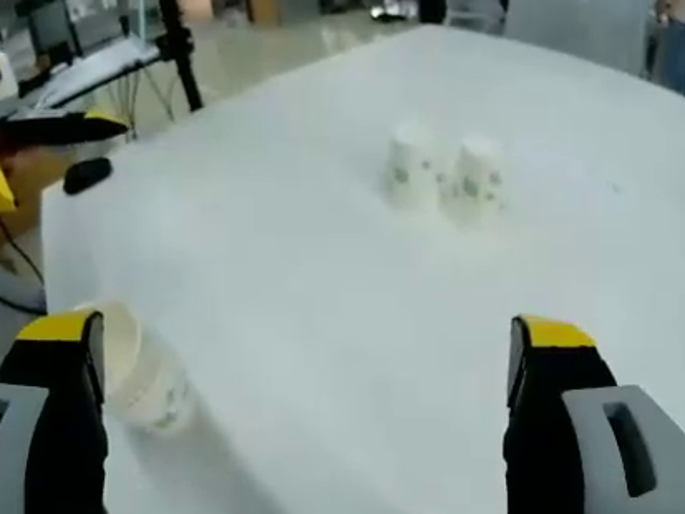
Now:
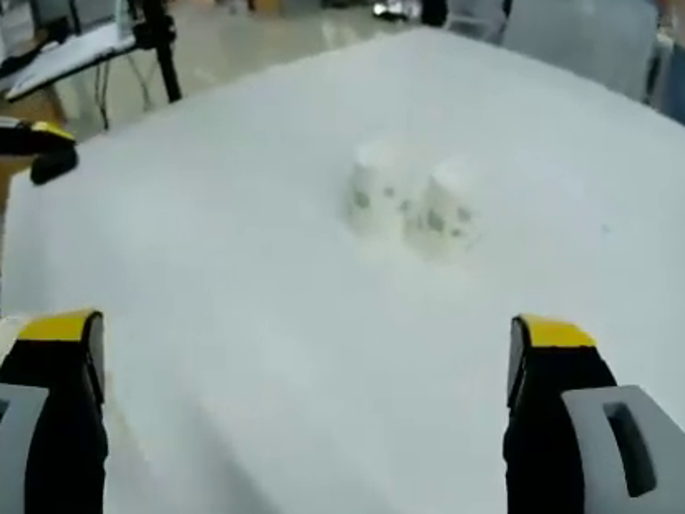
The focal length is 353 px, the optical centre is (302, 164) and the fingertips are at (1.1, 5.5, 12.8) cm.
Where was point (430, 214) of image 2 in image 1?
[465, 182]
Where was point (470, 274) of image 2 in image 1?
[499, 238]
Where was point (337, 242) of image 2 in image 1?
[380, 217]
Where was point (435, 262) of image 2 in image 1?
[468, 229]
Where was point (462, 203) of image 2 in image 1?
[494, 169]
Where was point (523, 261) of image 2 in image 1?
[546, 223]
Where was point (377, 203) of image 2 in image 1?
[415, 176]
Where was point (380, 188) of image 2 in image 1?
[418, 162]
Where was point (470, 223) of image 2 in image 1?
[500, 188]
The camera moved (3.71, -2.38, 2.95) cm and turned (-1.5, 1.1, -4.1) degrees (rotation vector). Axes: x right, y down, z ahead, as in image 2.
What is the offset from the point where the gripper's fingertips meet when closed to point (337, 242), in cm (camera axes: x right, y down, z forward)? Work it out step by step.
In image 1: (380, 217)
Lens distortion: small
Without the rotation = (380, 217) rotated by (1.5, -1.1, 4.1) degrees = (369, 213)
Parallax in x = 369 - 337 = 32 px
Pixels from centre = 369 - 302 = 67 px
Depth = (focal length * move right - pixels from centre * move ahead) / parallax = (353 * 3.71 - 67 * 2.95) / 32 = (1309.63 - 197.65) / 32 = 1111.98 / 32 = 34.7 cm
Right of the camera ~ 3.5 cm
Down from the camera ~ 7.9 cm
Offset = (right, down, depth) - fingertips = (3.5, 7.9, 34.7) - (1.1, 5.5, 12.8) = (2.4, 2.4, 21.9) cm
Is that point where the fingertips would close? no
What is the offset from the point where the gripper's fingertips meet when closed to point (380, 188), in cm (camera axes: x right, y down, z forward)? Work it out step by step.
In image 1: (418, 162)
Lens distortion: too large to triangulate
Estimated depth ~ 30.1 cm
Right of the camera ~ 6.8 cm
Down from the camera ~ 2.1 cm
Offset = (right, down, depth) - fingertips = (6.8, 2.1, 30.1) - (1.1, 5.5, 12.8) = (5.7, -3.4, 17.3) cm
Is that point where the fingertips would close? no
